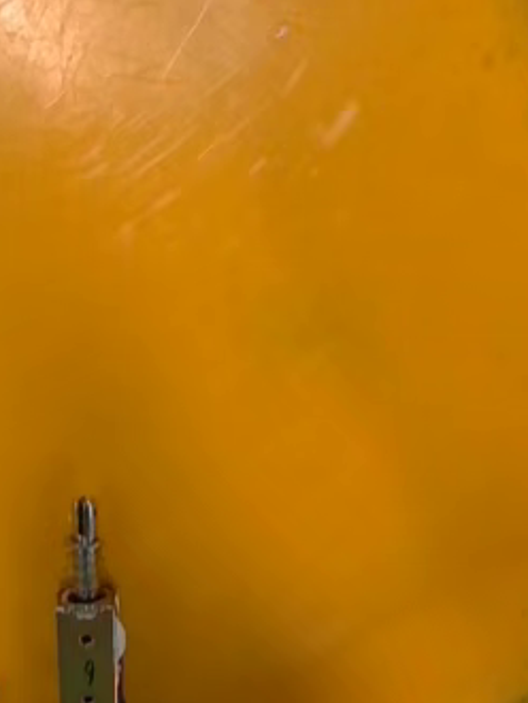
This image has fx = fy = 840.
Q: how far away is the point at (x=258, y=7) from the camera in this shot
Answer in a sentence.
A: From the lens, the point at (x=258, y=7) is about 7.2 in away.
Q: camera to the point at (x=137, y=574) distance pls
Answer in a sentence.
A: Relative to the camera, the point at (x=137, y=574) sits at a depth of 7.8 in.
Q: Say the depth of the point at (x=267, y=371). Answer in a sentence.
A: In camera coordinates, the point at (x=267, y=371) has a depth of 7.8 in.
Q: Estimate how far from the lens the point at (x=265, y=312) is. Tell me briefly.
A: The scene depth at the point at (x=265, y=312) is 7.7 in.
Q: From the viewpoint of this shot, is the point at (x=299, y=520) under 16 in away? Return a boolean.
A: true
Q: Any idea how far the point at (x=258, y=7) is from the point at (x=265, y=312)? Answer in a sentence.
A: Going straight from the point at (x=258, y=7) to the point at (x=265, y=312) covers 2.5 in.
